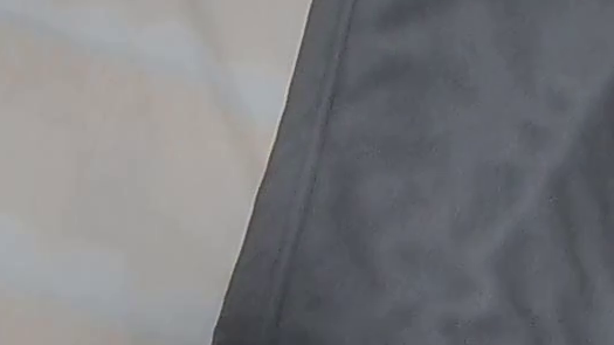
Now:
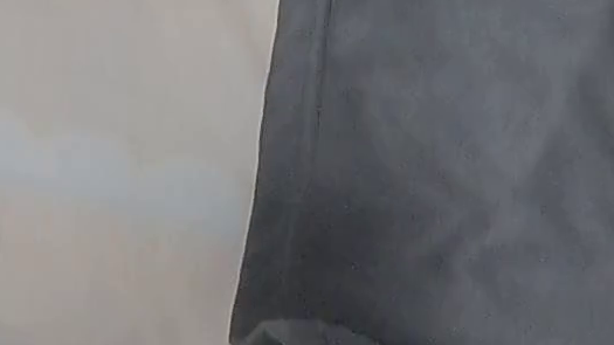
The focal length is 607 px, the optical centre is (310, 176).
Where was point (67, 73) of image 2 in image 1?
[77, 187]
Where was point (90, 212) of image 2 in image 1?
[87, 322]
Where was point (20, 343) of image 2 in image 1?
out of view
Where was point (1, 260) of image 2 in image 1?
out of view
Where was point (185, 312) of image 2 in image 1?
out of view
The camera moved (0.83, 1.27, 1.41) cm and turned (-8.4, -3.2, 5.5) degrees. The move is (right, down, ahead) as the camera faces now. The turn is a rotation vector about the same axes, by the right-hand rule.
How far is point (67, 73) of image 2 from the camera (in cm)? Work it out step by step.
Match in image 1: (77, 187)
Lens distortion: too large to triangulate
Depth by eye ≈ 16.0 cm
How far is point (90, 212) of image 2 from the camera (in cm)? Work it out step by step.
Match in image 1: (87, 322)
Lens distortion: too large to triangulate
Depth by eye ≈ 15.7 cm
